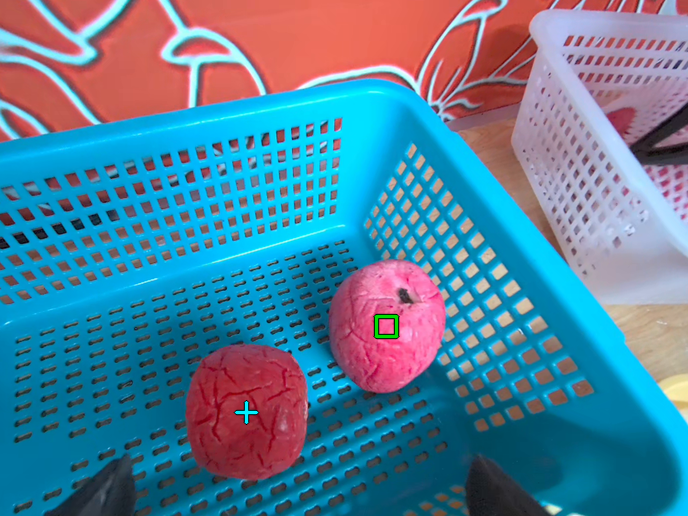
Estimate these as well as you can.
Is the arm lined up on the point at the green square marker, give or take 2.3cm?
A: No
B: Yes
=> A
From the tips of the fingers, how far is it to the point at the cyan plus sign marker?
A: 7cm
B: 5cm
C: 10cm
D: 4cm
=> A
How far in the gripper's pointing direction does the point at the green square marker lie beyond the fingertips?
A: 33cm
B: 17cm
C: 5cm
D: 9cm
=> D
